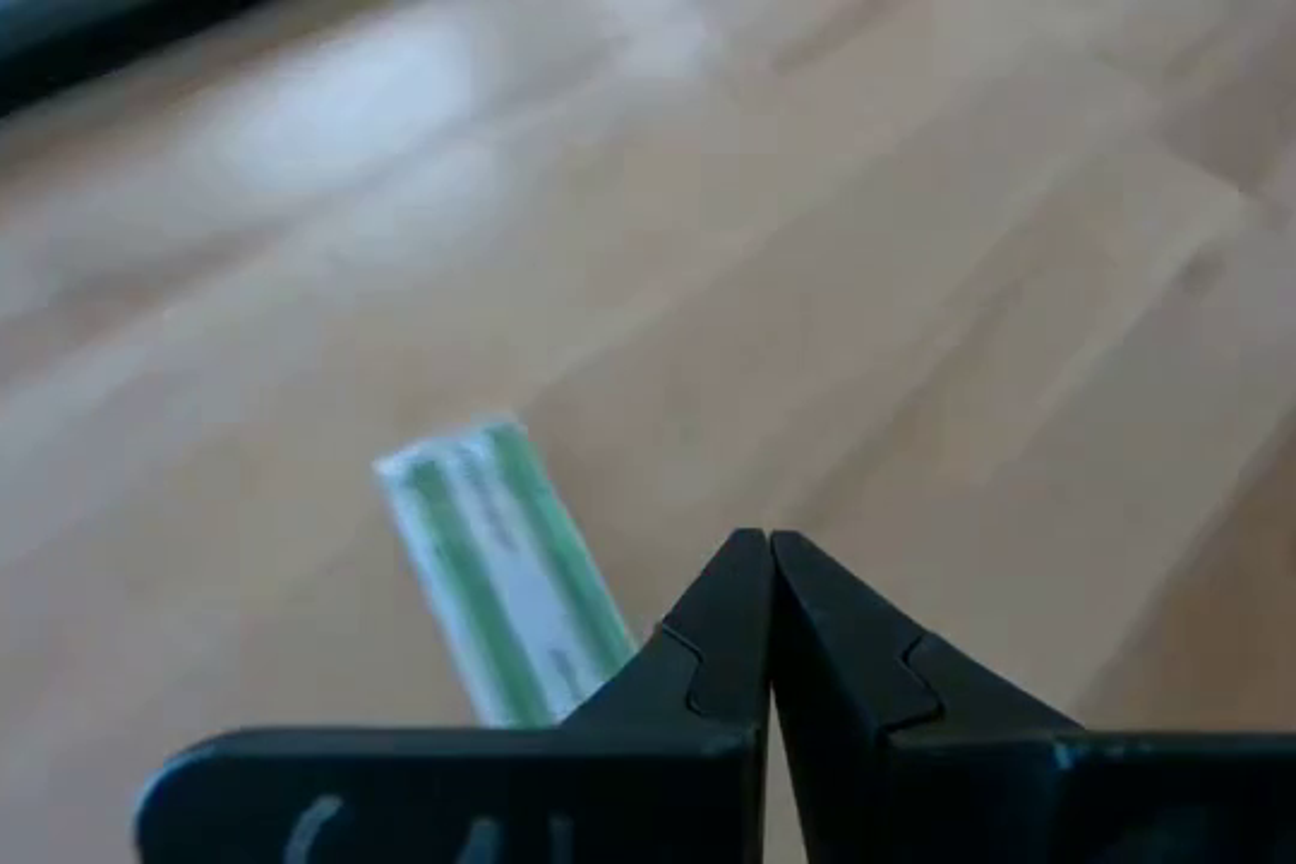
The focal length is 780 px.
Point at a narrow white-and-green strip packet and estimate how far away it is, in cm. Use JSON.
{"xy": [517, 591], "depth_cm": 17.0}
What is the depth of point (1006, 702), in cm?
6.2
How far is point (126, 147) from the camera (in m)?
0.231
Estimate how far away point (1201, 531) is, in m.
0.184
